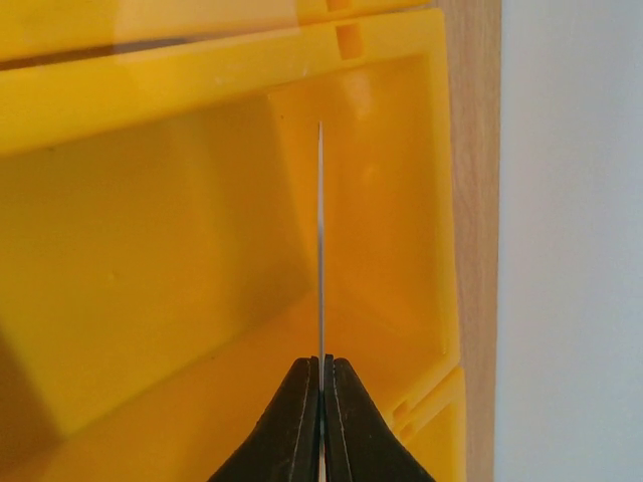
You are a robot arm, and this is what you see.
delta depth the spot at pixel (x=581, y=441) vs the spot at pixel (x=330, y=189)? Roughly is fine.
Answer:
19 cm
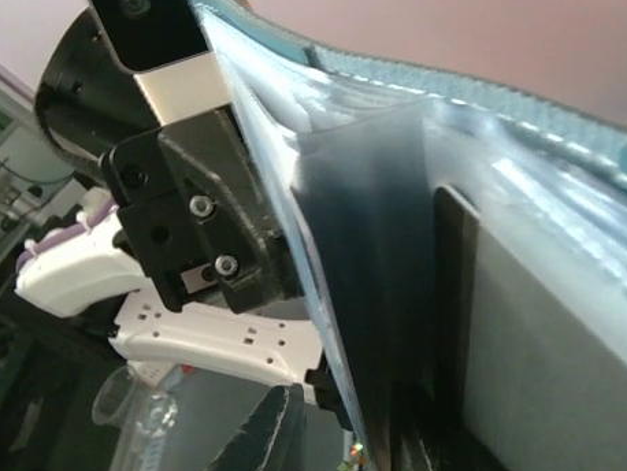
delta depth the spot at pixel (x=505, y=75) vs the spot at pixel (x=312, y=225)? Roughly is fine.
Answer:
54 cm
